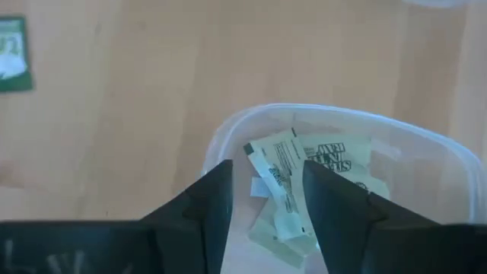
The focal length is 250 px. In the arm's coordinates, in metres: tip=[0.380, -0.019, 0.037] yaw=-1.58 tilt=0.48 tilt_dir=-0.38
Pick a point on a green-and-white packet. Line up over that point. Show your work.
Green-and-white packet: at (275, 152)
Spot straight below the gripper: (246, 172)
Gap right in the image ≈ 0.015 m
Gap up in the image ≈ 0.012 m
Image right, in the arm's axes = (cos(yaw), sin(yaw)) = (cos(-1.58), sin(-1.58)) = (-0.009, -1.000)
Image up, in the arm's axes = (-sin(yaw), cos(yaw)) = (1.000, -0.009)
Move = gap right × image right + gap up × image up = 0.015 × (-0.009, -1.000) + 0.012 × (1.000, -0.009) = (0.012, -0.015) m
Target = tip + move = (0.380, -0.019) + (0.012, -0.015) = (0.392, -0.034) m
Length of the move = √(0.012² + (-0.015)²) = 0.019 m
Lined up before moving (within 0.02 m)? 0.019 < 0.02, so yes
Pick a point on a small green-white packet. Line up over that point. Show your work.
Small green-white packet: at (16, 75)
Spot straight below the gripper: (246, 172)
Gap right in the image ≈ -0.128 m
Gap up in the image ≈ 0.052 m
Image right, in the arm's axes = (cos(yaw), sin(yaw)) = (cos(-1.58), sin(-1.58)) = (-0.009, -1.000)
Image up, in the arm's axes = (-sin(yaw), cos(yaw)) = (1.000, -0.009)
Move = gap right × image right + gap up × image up = -0.128 × (-0.009, -1.000) + 0.052 × (1.000, -0.009) = (0.053, 0.128) m
Target = tip + move = (0.380, -0.019) + (0.053, 0.128) = (0.433, 0.109) m
Length of the move = √(0.053² + 0.128²) = 0.139 m
Lined up before moving (within 0.02 m)? 0.139 ≥ 0.02, so no
